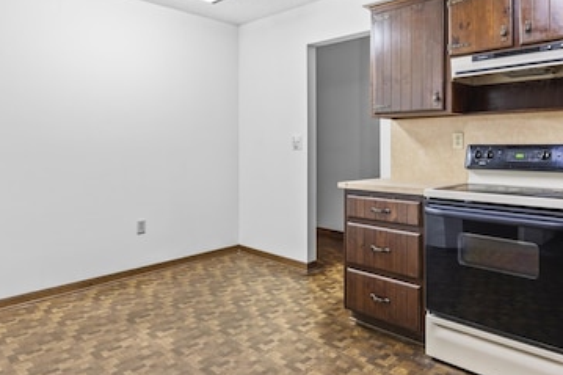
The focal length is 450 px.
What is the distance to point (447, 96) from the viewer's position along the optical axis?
2.62 metres

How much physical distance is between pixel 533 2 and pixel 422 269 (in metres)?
1.59

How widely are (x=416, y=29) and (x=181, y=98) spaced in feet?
8.31

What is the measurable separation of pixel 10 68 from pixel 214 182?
79.5 inches

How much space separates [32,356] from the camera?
280 centimetres

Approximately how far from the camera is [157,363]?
8.70 feet

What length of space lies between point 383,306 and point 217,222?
2.46 meters

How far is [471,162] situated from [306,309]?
1.54m

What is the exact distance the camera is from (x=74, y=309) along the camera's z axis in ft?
11.5

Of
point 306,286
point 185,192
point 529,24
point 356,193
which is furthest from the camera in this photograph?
point 185,192

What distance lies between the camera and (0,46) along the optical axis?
3.41 metres

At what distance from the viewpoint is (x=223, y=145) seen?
4.84 meters

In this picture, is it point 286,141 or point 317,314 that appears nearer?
point 317,314

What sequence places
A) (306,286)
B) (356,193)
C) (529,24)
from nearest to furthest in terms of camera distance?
(529,24), (356,193), (306,286)

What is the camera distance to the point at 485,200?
7.06ft

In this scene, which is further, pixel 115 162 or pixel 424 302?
pixel 115 162

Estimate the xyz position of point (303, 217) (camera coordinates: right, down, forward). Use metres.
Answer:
(0.23, 0.27, 4.32)

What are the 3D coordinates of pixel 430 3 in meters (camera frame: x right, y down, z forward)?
(0.94, -1.16, 2.63)

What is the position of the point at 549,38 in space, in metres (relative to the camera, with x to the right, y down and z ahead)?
(1.40, -0.77, 2.12)

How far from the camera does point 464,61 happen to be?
2.47 meters

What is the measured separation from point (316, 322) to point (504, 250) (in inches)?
54.9

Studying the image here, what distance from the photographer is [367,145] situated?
5.12m

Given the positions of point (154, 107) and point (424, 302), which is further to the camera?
point (154, 107)
